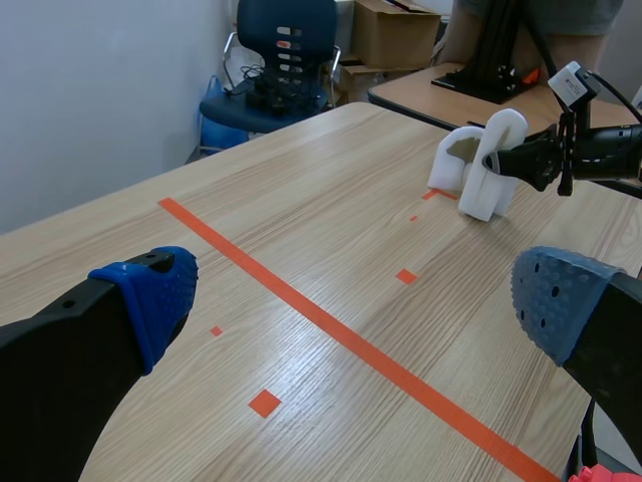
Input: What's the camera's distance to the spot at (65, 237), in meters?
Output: 0.469 m
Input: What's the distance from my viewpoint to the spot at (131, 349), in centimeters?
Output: 9.1 cm
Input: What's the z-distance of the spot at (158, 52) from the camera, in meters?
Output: 1.384 m
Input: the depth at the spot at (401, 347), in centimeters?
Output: 37.8 cm
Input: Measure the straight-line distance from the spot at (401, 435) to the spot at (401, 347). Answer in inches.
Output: 3.3 in
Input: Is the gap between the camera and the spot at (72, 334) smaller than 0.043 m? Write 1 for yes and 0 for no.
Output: 0
